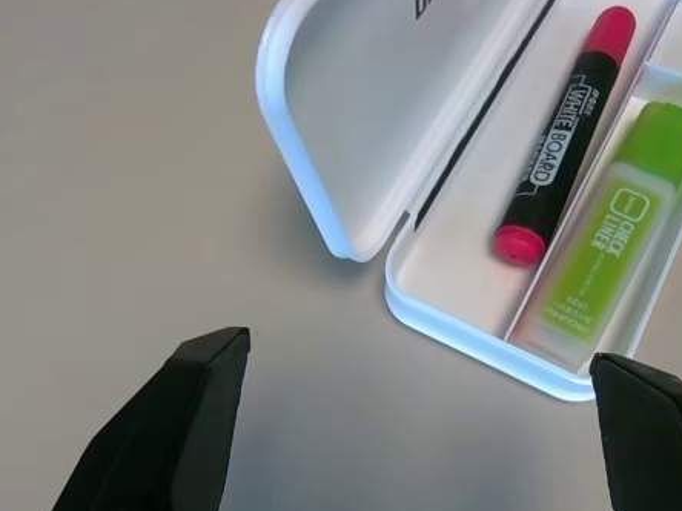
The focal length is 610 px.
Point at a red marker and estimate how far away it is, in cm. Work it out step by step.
Position in the image: (529, 224)
Edge pixels: (545, 124), (589, 144)
Size in pixels = sqrt((589 - 545)^2 + (144 - 124)^2) = 48 px
Real size: about 1.7 cm
Distance from the camera = focal length * real size / size in pixels = 610 * 1.7 / 48 = 21.6 cm
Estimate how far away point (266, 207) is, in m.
0.232
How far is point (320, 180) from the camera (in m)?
0.160
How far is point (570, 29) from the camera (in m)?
0.253
